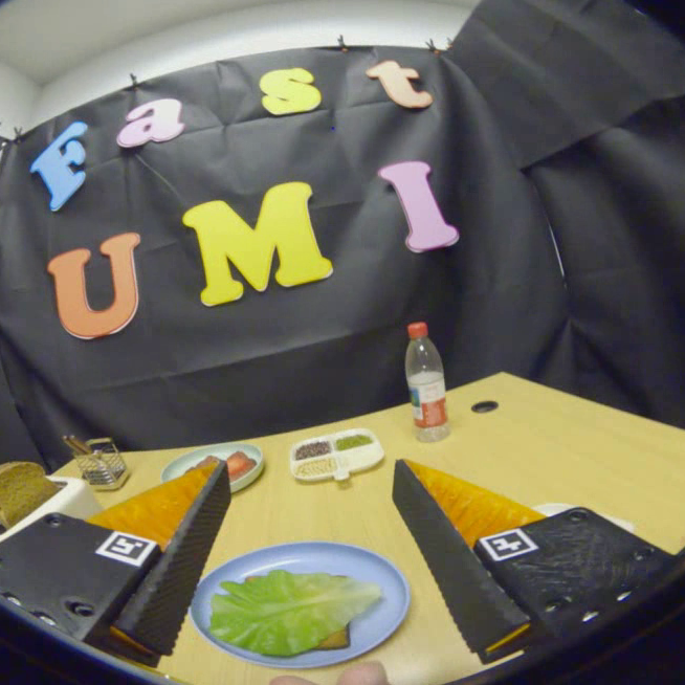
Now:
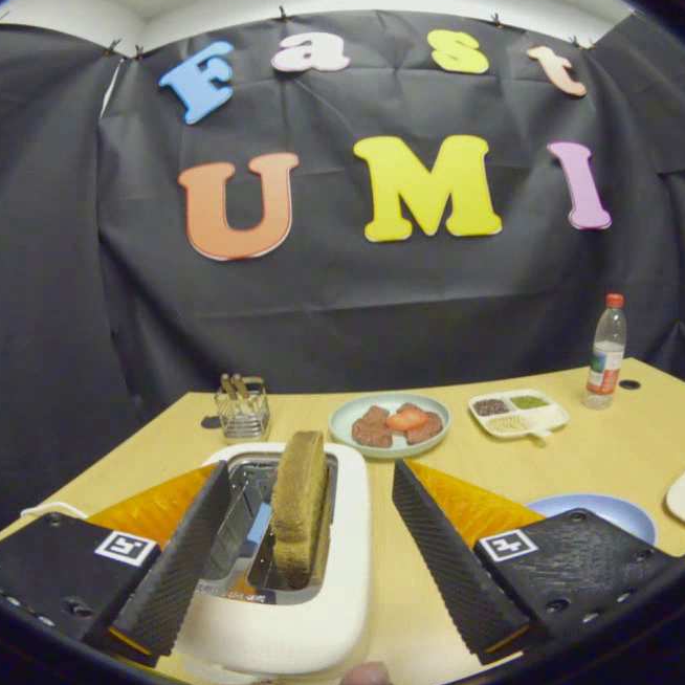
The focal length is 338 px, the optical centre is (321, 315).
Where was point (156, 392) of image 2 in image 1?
[63, 454]
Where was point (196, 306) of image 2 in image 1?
[75, 379]
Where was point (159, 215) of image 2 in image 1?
[37, 301]
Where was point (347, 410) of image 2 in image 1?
[182, 461]
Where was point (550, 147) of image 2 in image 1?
[382, 173]
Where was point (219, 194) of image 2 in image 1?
[80, 278]
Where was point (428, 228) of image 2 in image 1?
[259, 285]
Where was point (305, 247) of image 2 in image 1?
[153, 319]
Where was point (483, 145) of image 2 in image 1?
[306, 189]
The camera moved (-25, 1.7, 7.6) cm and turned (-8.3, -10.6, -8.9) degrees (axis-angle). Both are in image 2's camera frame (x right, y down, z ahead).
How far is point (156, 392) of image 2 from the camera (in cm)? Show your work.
Match in image 1: (63, 454)
Lens distortion: too large to triangulate
Depth ≈ 85.9 cm
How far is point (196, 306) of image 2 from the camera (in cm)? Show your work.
Match in image 1: (75, 379)
Lens distortion: too large to triangulate
Depth ≈ 82.3 cm
